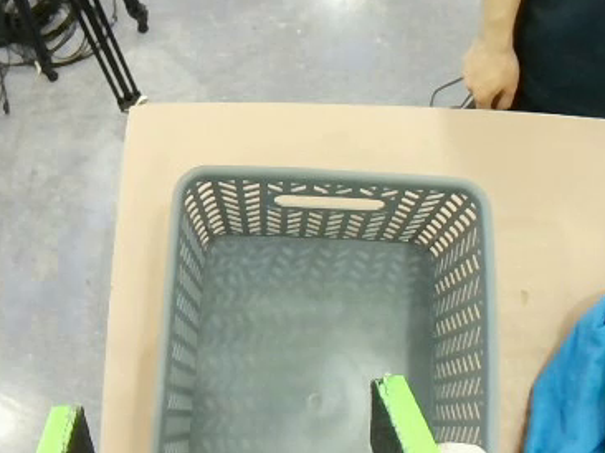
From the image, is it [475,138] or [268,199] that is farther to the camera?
[475,138]

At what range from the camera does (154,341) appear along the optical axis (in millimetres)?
495

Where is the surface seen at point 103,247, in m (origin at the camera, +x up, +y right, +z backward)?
(-0.050, -0.485, -1.404)

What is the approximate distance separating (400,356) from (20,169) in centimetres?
129.6

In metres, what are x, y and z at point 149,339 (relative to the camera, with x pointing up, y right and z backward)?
(-0.097, -0.130, -0.495)

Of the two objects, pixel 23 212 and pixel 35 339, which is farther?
pixel 23 212

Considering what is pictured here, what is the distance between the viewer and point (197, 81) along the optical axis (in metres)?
1.556

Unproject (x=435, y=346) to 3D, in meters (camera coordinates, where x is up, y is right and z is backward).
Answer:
(-0.102, 0.115, -0.498)

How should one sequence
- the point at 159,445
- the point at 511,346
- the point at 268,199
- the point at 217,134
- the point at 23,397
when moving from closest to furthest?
1. the point at 159,445
2. the point at 268,199
3. the point at 511,346
4. the point at 217,134
5. the point at 23,397

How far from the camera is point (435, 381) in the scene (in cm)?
48.7

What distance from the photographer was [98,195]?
1.444m

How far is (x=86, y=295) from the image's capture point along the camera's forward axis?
1366 millimetres

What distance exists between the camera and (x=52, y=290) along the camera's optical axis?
4.471ft

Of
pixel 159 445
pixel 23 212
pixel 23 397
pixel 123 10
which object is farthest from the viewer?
pixel 123 10

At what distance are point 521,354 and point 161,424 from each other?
32.4cm

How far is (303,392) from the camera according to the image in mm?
485

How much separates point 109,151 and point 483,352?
1287 millimetres

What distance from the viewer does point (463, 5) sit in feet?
5.550

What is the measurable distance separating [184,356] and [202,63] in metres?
1.274

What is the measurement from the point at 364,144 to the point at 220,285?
190 mm

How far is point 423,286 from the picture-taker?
518 millimetres

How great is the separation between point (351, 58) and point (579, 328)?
4.097 feet

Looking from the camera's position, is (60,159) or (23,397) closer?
(23,397)
